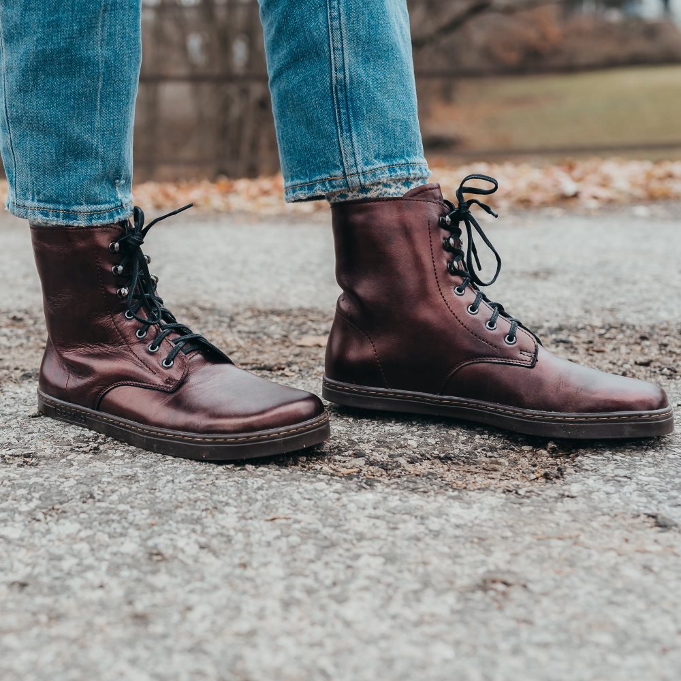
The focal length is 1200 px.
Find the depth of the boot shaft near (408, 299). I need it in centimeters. roughly 94 cm
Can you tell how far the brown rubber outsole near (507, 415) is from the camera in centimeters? roughly 92 cm
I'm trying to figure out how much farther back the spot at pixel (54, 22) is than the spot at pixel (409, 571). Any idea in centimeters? roughly 12 cm
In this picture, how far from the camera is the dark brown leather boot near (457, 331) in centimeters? roughly 93 cm
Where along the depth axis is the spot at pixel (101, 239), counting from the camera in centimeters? roughly 91 cm
